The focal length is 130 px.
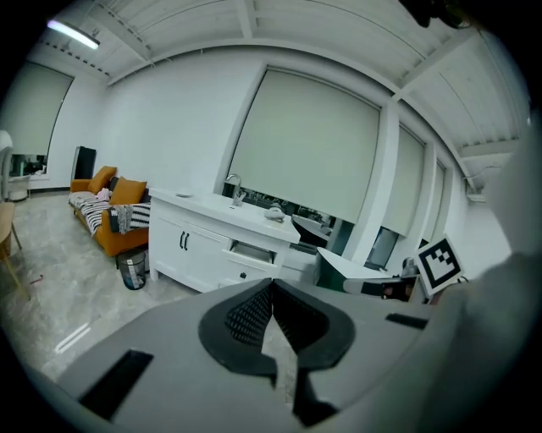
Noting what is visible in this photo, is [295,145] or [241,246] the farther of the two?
[295,145]

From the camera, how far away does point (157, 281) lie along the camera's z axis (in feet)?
2.763

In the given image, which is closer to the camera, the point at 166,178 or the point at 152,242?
the point at 152,242

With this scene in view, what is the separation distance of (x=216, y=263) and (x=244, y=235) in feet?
0.917

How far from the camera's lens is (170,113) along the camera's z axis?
3.410ft

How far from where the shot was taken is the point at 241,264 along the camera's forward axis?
0.622m

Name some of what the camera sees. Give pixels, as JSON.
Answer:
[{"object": "open drawer", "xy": [248, 256]}]

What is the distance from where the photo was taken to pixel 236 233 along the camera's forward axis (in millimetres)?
727

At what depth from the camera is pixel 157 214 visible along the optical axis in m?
0.725

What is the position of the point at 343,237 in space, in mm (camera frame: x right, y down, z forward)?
(1014, 285, 1633)

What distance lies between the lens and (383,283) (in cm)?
14.2

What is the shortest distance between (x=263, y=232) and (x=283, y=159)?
0.920 metres

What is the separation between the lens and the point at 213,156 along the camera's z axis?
3.626 feet

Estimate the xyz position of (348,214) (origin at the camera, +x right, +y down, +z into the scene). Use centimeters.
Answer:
(89.4, -2.9, 133.9)

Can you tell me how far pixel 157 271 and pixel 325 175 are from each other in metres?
1.865

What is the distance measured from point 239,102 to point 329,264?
163.5 cm

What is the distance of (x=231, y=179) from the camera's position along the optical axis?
4.345 ft
